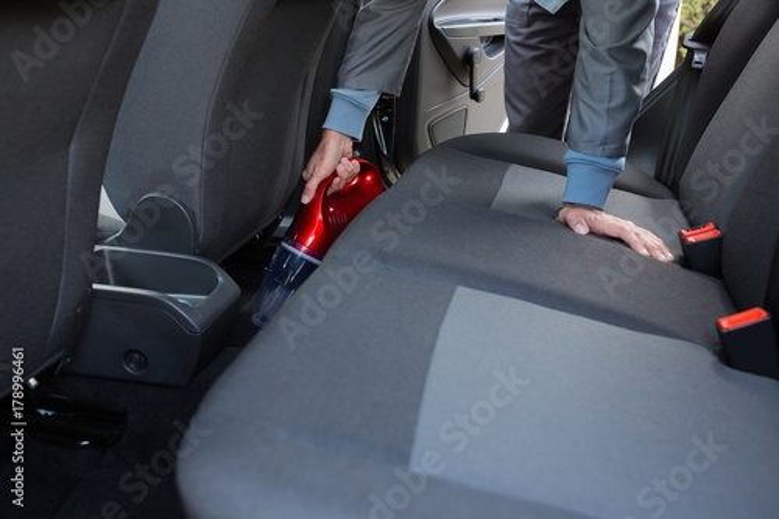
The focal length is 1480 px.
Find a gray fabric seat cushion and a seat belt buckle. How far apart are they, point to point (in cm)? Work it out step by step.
Gray fabric seat cushion: at (535, 247), depth ~ 188.6 cm
Seat belt buckle: at (703, 248), depth ~ 195.8 cm
Difference in the image plane ~ 23.0 cm
Depth difference = 195.8 - 188.6 = 7.2 cm
Total distance = sqrt(difference in the image plane**2 + depth difference**2) = sqrt(23.0**2 + 7.2**2) = 24.1 cm
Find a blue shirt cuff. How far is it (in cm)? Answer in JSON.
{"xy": [351, 111], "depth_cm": 226.4}
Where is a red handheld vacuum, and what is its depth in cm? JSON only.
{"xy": [313, 237], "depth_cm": 216.5}
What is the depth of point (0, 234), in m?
1.535
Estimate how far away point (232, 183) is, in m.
2.014
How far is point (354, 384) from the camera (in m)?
1.516
